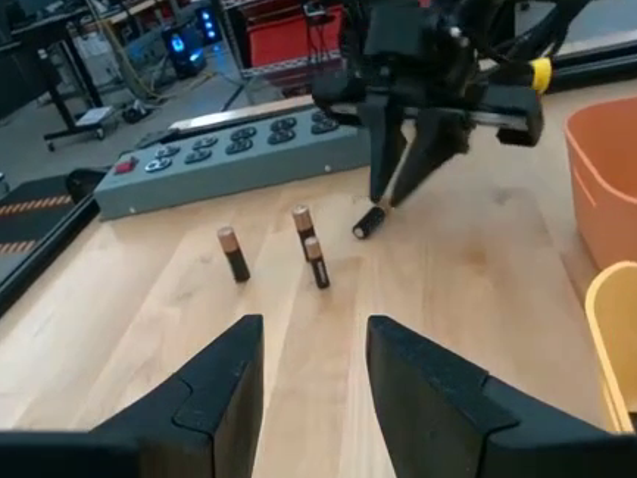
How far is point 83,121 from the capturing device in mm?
4547

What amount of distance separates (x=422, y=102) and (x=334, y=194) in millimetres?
163

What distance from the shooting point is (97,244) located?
53.9 centimetres

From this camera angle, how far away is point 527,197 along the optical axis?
0.423 meters

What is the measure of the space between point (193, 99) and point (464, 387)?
4990 mm

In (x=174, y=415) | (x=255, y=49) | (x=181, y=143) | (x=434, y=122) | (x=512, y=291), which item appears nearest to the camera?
(x=174, y=415)

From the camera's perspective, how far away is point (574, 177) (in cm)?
34.1

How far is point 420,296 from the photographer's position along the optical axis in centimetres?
34.9

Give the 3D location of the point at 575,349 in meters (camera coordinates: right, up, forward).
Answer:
(0.148, -0.064, 0.284)

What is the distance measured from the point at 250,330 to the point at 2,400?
0.364m

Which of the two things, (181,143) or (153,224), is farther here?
(181,143)

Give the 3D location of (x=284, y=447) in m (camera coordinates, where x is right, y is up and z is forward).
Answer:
(-0.019, -0.119, 0.266)

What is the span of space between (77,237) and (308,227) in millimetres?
342

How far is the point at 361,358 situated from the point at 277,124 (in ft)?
1.221

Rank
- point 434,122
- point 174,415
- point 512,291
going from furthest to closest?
point 434,122 > point 512,291 > point 174,415

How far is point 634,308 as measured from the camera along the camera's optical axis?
0.736 ft

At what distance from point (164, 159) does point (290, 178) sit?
0.171 meters

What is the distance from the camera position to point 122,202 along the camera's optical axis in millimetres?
570

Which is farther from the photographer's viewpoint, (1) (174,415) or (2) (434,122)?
(2) (434,122)

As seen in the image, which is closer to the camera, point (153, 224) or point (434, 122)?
point (434, 122)

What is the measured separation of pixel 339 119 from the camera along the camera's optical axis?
17.36 inches

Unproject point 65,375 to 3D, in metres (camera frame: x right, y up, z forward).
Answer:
(-0.201, -0.109, 0.359)

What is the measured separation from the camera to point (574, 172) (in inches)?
13.27
